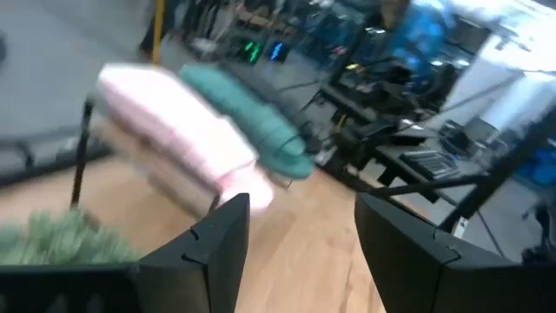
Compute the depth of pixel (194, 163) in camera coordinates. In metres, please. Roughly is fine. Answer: From where the picture was taken, pixel (194, 163) is about 0.30 m away.
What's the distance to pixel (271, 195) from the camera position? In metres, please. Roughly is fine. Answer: The camera sees pixel (271, 195) at a depth of 0.36 m.
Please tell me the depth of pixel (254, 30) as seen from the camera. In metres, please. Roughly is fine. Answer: The range from the camera to pixel (254, 30) is 4.35 m.
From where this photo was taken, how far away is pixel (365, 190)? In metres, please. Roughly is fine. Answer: From the look of it, pixel (365, 190) is 0.84 m from the camera.
